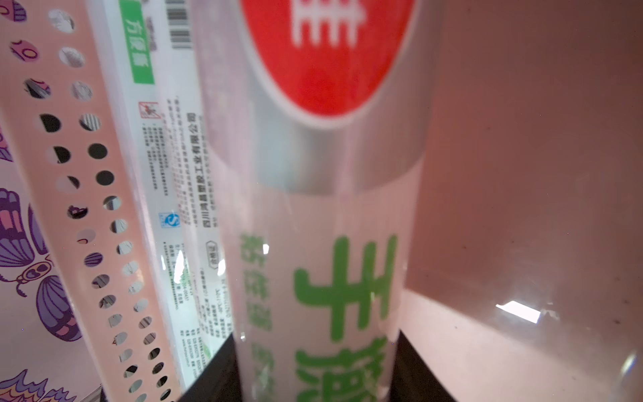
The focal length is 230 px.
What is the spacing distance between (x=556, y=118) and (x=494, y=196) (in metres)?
0.027

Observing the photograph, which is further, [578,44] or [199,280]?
[199,280]

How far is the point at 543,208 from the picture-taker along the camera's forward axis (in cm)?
7.6

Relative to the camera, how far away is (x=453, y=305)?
0.099 metres

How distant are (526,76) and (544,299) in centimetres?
7.3

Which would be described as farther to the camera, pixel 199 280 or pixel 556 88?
pixel 199 280

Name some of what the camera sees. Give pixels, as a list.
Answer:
- whitish roll [323,208]

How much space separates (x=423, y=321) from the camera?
0.108m

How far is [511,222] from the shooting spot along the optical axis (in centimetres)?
8.1

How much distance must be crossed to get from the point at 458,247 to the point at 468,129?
1.71 inches

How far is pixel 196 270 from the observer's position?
11.0cm

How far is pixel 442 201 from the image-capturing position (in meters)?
0.091

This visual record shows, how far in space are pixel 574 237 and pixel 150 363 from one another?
0.842 feet

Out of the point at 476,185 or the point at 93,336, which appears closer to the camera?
the point at 476,185

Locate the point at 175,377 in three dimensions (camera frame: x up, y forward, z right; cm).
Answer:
(-14.4, 19.2, -12.0)

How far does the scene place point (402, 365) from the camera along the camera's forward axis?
7.3 cm

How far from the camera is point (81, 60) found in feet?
0.377

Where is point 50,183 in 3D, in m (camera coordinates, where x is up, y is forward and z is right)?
(0.007, 0.116, -0.136)
